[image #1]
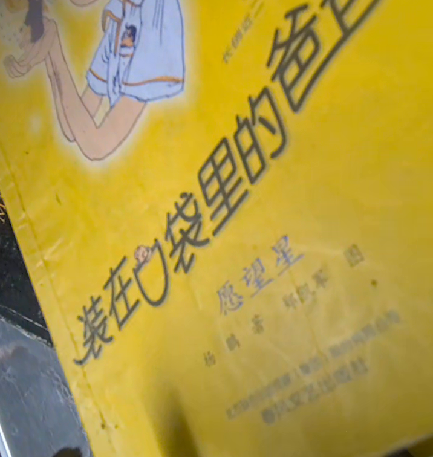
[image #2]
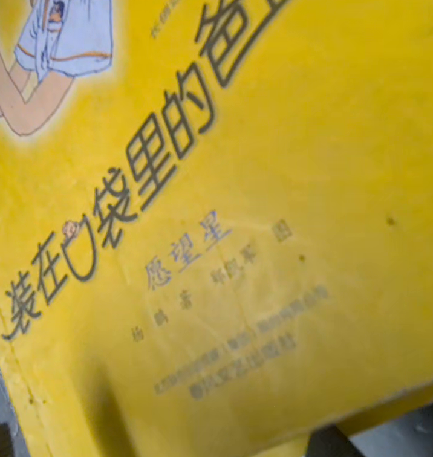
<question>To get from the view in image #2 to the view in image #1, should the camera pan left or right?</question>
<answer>left</answer>
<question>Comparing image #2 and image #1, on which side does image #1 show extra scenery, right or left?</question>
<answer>left</answer>
